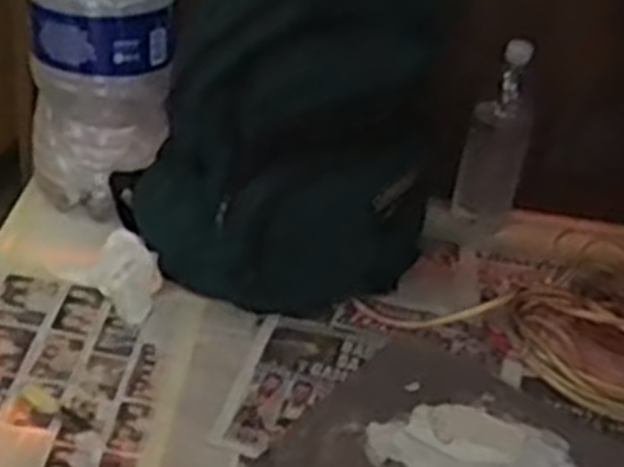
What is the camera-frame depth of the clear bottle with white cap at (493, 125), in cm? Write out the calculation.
Edges: (525, 39), (475, 227)
Physical size across the view ≈ 24.9 cm
Apparent size = √((525 - 475)² + (227 - 39)²) = 195 px
Focal length ≈ 1050 px
Depth = focal length · physical size / apparent size = 1050 · 24.9 / 195 = 134.1 cm
